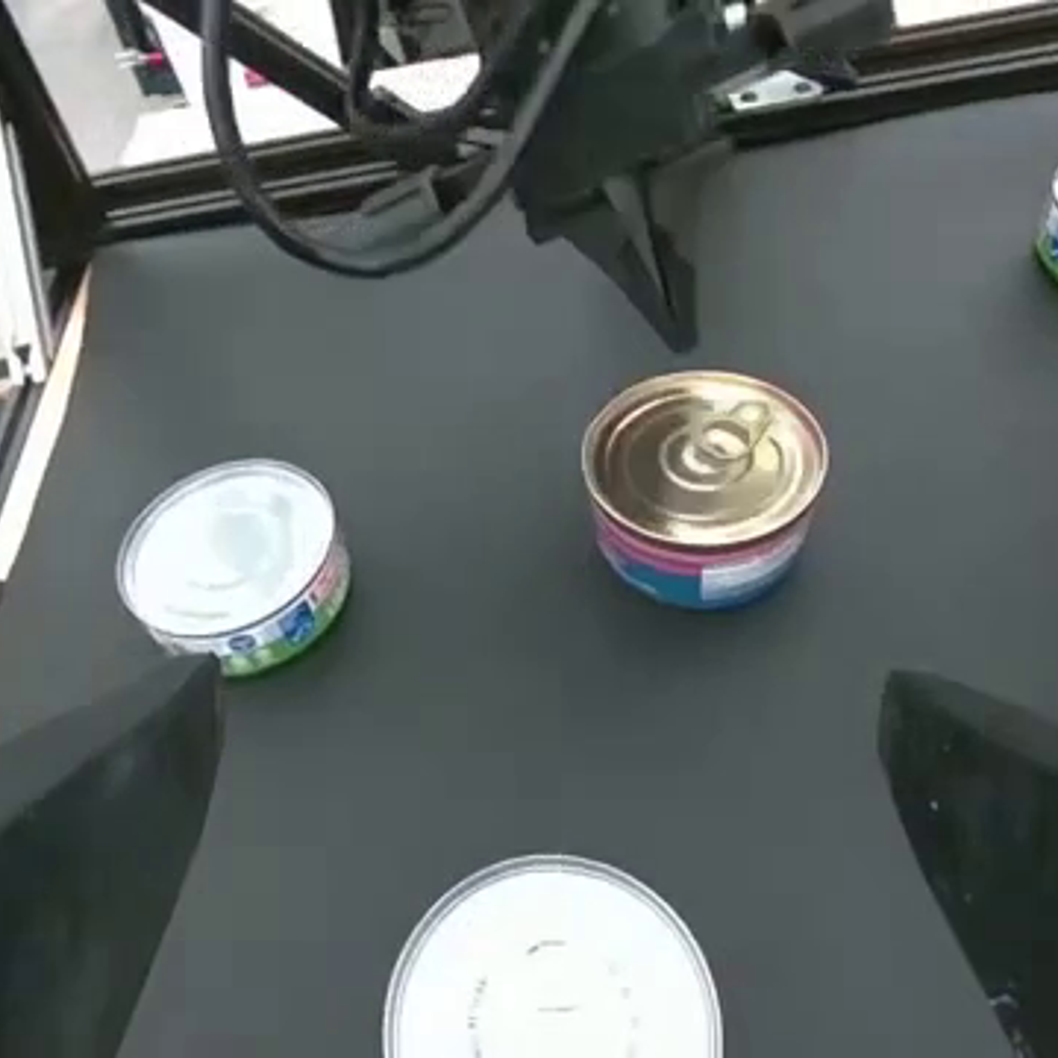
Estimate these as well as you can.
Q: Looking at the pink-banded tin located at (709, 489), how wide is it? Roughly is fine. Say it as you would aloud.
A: Eight centimetres.
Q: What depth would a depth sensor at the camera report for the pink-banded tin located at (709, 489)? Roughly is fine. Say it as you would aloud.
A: Thirty-three centimetres.
